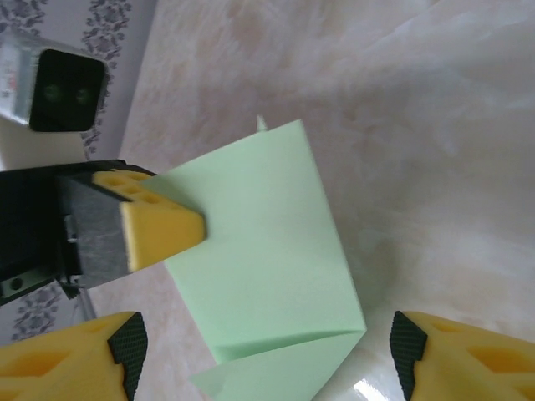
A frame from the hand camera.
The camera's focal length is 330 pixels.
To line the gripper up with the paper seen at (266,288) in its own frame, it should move 0.001 m to the left and 0.036 m down.
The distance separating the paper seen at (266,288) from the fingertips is 0.069 m.
